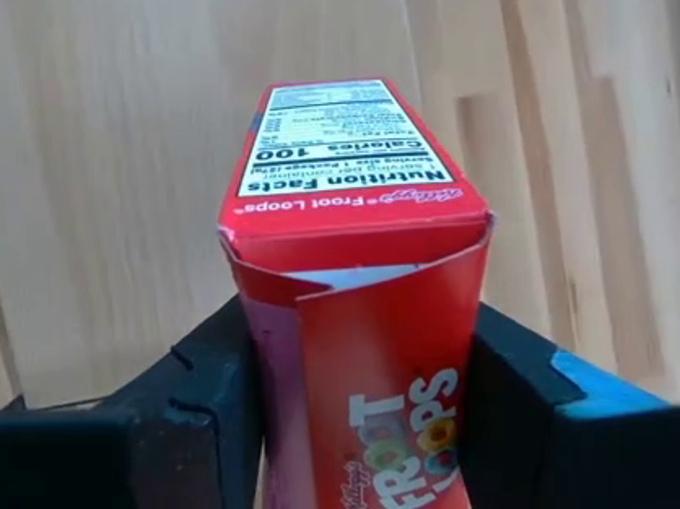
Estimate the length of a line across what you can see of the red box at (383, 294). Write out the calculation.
Physical span ≈ 3.6 cm
Endpoints: (239, 294), (480, 294)
Span in the image = 480 − 239 = 241 px
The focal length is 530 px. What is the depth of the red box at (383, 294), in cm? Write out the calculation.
Distance = focal length × physical span ÷ span in the image = 530 × 3.6 ÷ 241 = 7.9 cm
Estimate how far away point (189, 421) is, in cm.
5.4
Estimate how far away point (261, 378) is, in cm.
8.1
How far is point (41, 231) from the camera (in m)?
0.228
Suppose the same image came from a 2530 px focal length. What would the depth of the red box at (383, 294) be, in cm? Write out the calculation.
Distance = focal length × physical span ÷ span in the image = 2530 × 3.6 ÷ 241 = 37.8 cm
